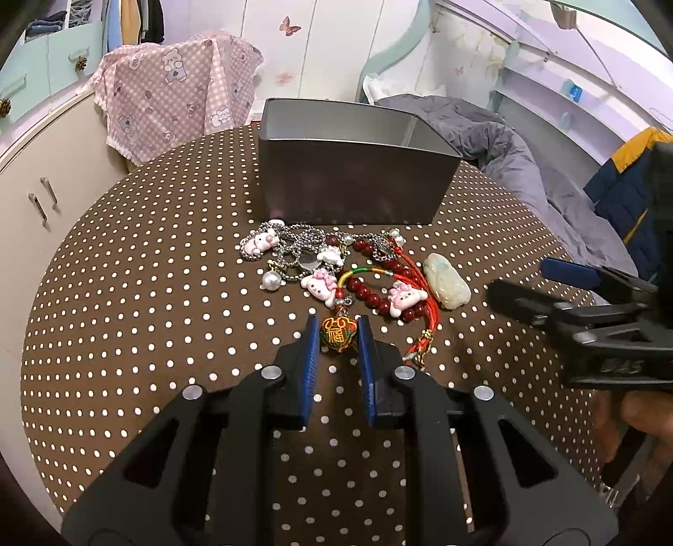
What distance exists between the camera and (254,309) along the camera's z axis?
136mm

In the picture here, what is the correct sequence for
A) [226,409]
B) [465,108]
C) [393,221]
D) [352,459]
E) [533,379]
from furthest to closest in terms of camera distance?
1. [465,108]
2. [393,221]
3. [533,379]
4. [352,459]
5. [226,409]

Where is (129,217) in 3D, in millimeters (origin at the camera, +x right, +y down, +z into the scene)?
(-173, -36, 163)

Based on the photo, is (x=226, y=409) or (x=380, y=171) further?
(x=380, y=171)

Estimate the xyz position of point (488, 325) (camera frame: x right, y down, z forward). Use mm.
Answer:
(103, 45, 152)

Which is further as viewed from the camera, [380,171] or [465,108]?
[465,108]

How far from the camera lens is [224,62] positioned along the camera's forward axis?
0.639 meters

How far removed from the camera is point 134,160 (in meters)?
0.726

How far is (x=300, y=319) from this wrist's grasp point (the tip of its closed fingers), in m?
0.021

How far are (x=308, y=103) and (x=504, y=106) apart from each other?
86.54 inches

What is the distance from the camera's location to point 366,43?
1.170m

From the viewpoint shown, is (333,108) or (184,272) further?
(333,108)

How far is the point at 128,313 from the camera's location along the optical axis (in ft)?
0.377

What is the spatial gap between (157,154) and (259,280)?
96.4 centimetres

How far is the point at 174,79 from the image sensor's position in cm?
57.4

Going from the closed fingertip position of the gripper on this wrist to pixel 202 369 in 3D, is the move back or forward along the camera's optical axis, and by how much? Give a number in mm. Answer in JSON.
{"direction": "back", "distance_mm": 23}

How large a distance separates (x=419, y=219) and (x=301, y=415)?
18.0 cm

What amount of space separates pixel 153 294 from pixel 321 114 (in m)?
0.195

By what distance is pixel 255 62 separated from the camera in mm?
1006

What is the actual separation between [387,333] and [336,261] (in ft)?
0.166

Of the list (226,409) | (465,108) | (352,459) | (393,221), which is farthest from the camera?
(465,108)

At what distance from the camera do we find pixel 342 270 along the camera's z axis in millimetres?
164

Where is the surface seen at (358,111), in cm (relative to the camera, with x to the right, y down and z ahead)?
(1.9, -13.5, 20.8)

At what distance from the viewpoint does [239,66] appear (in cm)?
86.9

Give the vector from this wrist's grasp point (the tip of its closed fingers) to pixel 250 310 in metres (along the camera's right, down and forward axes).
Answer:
(-0.048, -0.007, 0.005)

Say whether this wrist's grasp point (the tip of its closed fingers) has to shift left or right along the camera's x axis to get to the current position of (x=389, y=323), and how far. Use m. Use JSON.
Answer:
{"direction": "right", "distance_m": 0.030}

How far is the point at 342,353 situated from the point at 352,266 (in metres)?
0.060
